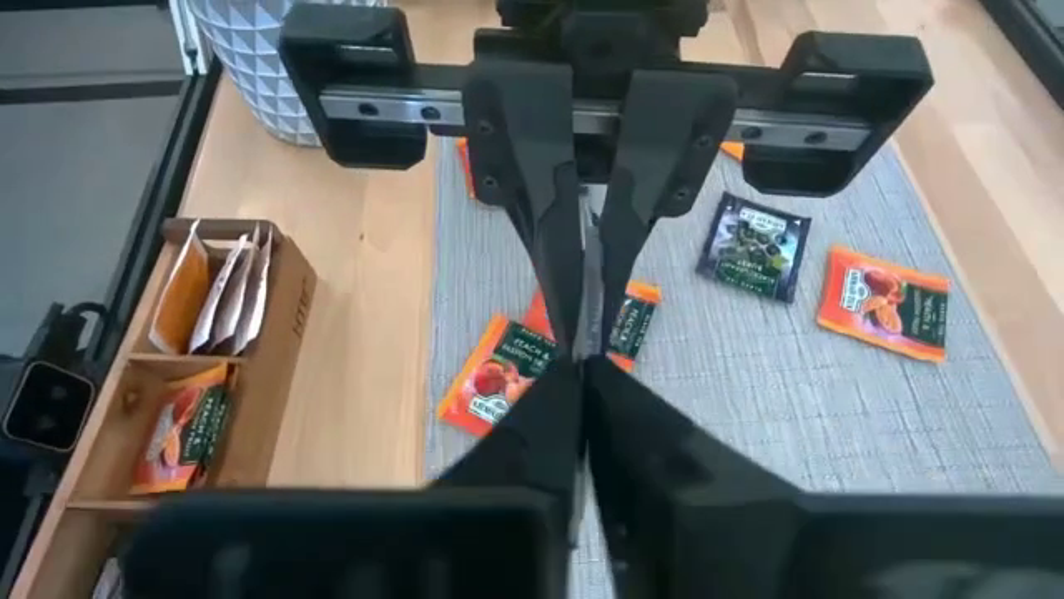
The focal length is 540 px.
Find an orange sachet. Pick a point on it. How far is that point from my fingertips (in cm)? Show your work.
Where the fingertips would meet: pixel (583, 391), depth ~ 10.9 cm
Orange sachet: pixel (885, 300), depth ~ 35.7 cm
Ahead = object depth - fingertip depth = 35.7 - 10.9 = 24.8 cm
Right of the fingertips ~ 22.5 cm
Down from the fingertips ~ -1.8 cm
Straight-line distance = sqrt(ahead**2 + right**2 + down**2) = sqrt(24.8**2 + 22.5**2 + (-1.8)**2) = 33.5 cm
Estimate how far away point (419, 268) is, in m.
0.375
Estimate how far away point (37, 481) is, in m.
0.307
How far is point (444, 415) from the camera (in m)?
0.323
